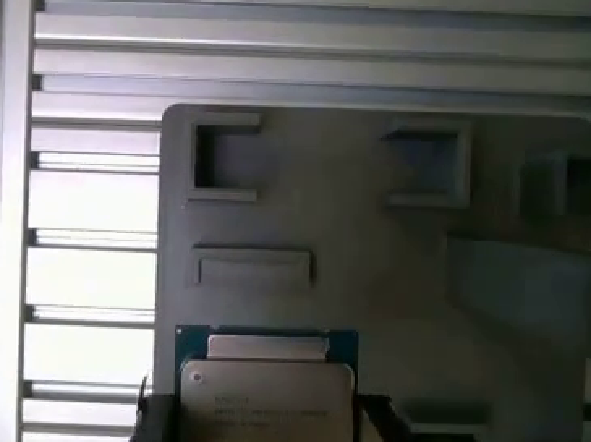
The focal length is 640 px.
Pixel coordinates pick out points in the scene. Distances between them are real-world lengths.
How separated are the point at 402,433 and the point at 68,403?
0.232 metres

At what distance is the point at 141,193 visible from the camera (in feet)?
1.050

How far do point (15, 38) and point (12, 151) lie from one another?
58 mm

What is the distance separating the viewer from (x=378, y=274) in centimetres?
32.7

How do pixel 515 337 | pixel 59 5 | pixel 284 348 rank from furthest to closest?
pixel 515 337, pixel 59 5, pixel 284 348

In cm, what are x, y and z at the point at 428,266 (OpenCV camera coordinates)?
(6.5, 2.3, 33.0)

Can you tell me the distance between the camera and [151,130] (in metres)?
0.319

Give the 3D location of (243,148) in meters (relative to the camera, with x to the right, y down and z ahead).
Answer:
(-0.026, -0.036, 0.317)

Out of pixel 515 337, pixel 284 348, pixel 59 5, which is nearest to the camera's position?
pixel 284 348

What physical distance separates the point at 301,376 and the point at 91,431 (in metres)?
0.208

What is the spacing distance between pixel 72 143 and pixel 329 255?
14.2cm

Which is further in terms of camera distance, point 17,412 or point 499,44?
point 499,44

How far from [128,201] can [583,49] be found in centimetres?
24.3

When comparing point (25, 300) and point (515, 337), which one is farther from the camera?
point (515, 337)

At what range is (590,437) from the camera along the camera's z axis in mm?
348

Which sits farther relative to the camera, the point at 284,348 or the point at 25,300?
the point at 25,300

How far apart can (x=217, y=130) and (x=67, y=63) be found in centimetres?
8.8

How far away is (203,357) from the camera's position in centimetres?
15.8

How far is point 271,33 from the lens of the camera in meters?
0.325

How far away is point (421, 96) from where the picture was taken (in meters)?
0.334

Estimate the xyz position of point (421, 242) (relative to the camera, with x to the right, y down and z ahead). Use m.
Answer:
(0.062, 0.011, 0.329)

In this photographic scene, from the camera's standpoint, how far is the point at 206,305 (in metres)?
0.316

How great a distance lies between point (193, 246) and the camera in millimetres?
314
